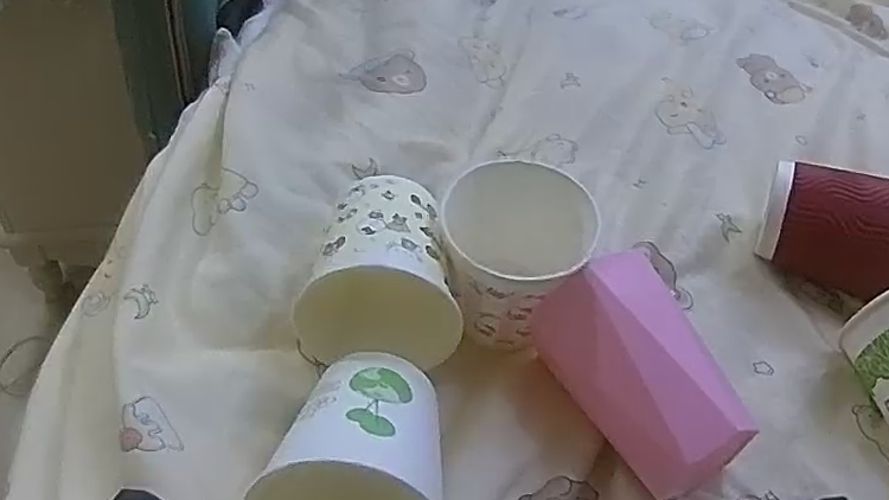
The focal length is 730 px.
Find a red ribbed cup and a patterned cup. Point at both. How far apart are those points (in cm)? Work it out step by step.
Red ribbed cup: at (848, 230), depth ≈ 35.8 cm
Patterned cup: at (519, 224), depth ≈ 31.8 cm
Gap across the image ≈ 18.1 cm
Depth gap = 35.8 - 31.8 = 4.0 cm
Total distance = √(gap across the image² + depth gap²) = √(18.1² + 4.0²) = 18.5 cm
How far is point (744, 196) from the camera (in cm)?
45.3
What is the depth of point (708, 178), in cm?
46.3
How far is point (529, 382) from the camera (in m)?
0.334
